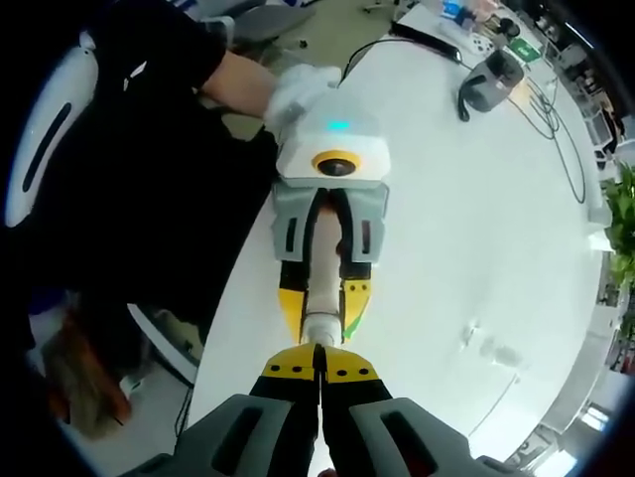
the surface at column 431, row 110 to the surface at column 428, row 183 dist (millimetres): 132
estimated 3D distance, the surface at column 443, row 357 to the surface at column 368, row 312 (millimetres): 146
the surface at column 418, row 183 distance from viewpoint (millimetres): 247
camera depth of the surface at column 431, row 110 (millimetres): 251
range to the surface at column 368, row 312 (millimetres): 242
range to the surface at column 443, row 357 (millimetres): 244
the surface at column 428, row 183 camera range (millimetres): 247
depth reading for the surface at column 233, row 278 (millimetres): 239
